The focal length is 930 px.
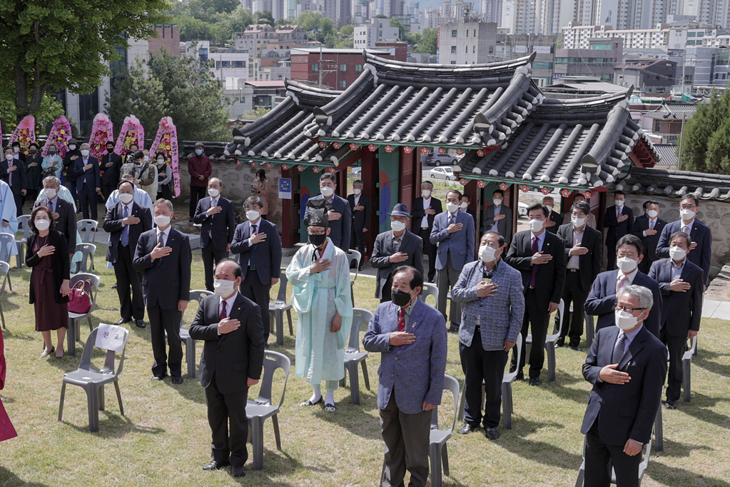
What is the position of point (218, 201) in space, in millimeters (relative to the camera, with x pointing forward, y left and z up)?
(13778, 2186, 616)

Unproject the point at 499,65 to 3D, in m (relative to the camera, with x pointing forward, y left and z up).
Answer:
(19.11, -2.60, 3.48)

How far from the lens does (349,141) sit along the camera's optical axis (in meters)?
18.2

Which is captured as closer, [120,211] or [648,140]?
[120,211]

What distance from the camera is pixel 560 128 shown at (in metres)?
18.2

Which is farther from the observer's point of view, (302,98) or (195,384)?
(302,98)

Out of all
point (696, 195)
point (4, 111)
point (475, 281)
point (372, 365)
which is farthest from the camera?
point (4, 111)

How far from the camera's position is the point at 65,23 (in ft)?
80.4

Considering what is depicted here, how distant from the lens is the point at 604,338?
24.6 feet

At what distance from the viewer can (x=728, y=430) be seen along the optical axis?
10641 millimetres

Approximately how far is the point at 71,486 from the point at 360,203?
1132cm

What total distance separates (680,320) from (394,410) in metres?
4.52

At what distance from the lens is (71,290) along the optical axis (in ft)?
39.6

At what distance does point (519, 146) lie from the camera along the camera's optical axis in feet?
58.4

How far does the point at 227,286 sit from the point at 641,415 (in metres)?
3.65

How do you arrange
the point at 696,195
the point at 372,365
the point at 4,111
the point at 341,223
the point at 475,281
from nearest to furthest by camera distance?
the point at 475,281 → the point at 372,365 → the point at 341,223 → the point at 696,195 → the point at 4,111

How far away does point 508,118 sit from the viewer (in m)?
18.0

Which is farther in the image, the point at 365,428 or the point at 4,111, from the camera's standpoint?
the point at 4,111

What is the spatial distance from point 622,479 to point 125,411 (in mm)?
5515

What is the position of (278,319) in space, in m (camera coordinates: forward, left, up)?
(13.50, 1.26, -1.11)

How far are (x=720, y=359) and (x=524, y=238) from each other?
12.2 ft

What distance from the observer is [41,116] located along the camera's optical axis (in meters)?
27.5

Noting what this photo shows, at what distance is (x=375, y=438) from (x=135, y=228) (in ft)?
16.1
